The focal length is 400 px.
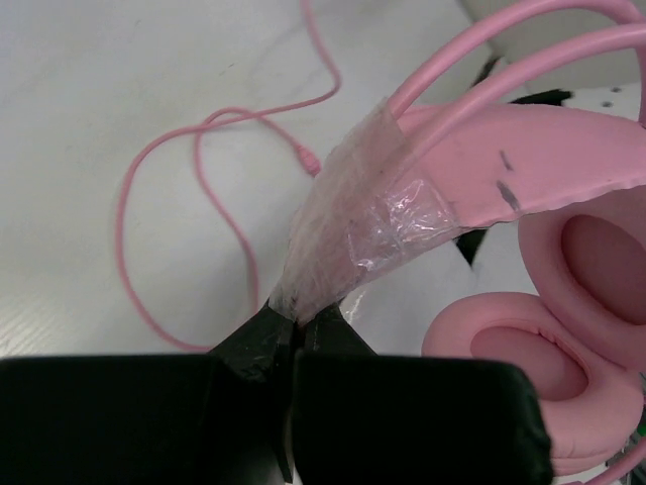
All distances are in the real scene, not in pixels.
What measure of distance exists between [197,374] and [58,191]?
311 millimetres

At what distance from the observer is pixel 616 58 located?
601 mm

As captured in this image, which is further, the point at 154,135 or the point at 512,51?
the point at 512,51

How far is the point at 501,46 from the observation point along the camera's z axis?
26.65 inches

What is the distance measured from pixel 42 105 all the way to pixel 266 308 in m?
0.29

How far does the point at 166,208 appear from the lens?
0.32 metres

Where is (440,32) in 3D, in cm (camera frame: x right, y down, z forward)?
(18.1, -32.8, 60.6)

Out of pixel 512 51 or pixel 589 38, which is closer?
pixel 589 38

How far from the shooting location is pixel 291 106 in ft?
1.37

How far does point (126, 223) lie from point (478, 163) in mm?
279

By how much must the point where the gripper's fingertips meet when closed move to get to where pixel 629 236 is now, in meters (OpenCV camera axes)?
(0.129, -0.020, 0.008)

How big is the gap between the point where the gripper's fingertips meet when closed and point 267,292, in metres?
0.21

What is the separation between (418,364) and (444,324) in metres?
0.20

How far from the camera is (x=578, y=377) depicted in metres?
0.20

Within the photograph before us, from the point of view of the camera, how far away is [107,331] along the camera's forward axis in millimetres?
281

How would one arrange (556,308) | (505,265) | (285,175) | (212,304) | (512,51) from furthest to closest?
(512,51), (505,265), (285,175), (212,304), (556,308)

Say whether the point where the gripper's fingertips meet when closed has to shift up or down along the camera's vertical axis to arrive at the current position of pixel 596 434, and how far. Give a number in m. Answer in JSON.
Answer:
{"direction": "down", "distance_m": 0.067}

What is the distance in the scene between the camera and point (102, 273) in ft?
0.94

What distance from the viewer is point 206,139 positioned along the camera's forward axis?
1.168 feet

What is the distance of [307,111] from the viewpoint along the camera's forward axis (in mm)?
427

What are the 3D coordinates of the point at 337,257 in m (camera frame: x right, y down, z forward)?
(0.004, 0.003, 0.096)

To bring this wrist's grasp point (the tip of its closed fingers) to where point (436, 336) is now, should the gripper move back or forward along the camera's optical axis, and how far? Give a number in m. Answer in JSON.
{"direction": "forward", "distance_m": 0.065}

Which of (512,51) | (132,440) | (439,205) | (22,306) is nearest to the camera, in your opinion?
(132,440)

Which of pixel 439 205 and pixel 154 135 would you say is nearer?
pixel 439 205

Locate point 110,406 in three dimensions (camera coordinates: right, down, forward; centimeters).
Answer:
(-1.7, 1.3, 3.1)

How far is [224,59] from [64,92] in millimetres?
148

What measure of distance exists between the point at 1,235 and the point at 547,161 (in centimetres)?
31.5
